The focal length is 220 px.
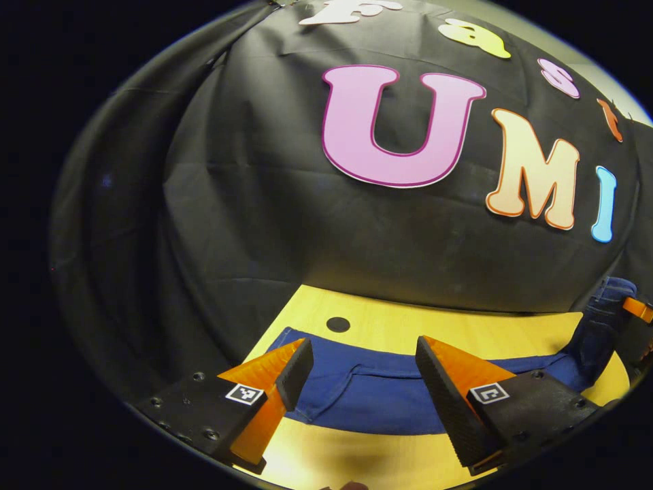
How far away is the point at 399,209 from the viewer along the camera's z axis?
41.4 centimetres

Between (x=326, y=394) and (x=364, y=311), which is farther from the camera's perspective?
(x=364, y=311)

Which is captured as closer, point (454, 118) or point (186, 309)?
point (454, 118)

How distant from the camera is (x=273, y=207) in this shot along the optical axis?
1.616ft

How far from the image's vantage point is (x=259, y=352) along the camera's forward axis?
35.9cm

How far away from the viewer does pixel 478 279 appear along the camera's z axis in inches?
17.20

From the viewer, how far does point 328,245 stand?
1.667ft

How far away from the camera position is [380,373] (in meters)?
0.312

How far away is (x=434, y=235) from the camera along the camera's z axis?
41.8cm

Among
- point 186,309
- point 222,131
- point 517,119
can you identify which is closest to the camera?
point 517,119

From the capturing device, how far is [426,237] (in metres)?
0.426

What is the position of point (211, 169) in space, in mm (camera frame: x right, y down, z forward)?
(-302, -212, 470)

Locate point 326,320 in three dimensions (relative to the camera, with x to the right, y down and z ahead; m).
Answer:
(-0.006, 0.199, 0.482)

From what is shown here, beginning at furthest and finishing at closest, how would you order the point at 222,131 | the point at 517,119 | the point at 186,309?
1. the point at 186,309
2. the point at 222,131
3. the point at 517,119

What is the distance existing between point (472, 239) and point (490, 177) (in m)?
0.161

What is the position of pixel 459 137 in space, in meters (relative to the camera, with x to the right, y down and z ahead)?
(0.235, -0.232, 0.303)

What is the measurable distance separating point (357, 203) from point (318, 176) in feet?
0.336

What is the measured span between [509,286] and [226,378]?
0.635 m

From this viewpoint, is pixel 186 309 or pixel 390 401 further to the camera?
pixel 186 309

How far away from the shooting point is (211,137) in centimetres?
43.0

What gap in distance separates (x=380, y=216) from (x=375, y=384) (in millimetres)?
367

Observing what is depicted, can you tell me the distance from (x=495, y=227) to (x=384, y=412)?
46.5 cm

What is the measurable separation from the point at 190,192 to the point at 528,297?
1.025m
